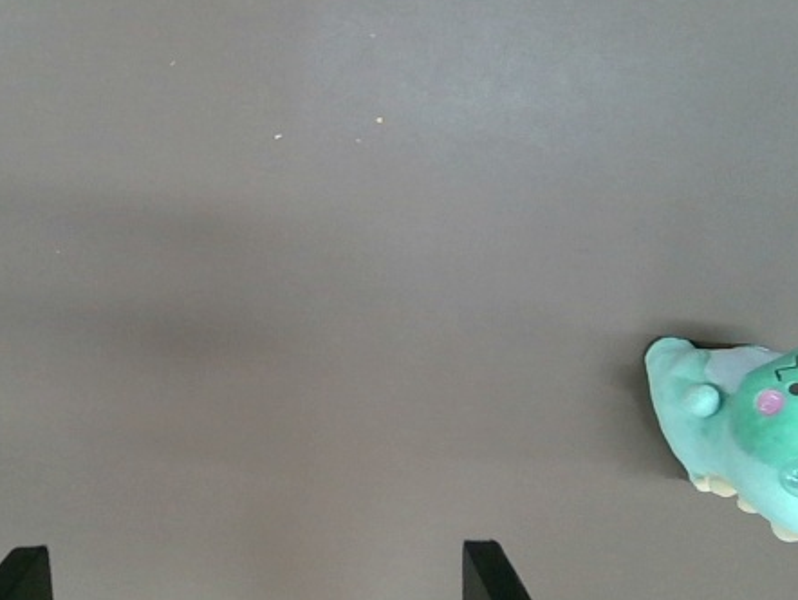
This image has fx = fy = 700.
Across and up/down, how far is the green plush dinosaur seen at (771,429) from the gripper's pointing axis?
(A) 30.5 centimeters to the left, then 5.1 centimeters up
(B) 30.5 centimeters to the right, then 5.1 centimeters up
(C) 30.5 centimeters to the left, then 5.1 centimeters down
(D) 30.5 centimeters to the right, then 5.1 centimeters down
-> D
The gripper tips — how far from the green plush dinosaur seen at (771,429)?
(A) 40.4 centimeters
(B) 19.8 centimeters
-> A
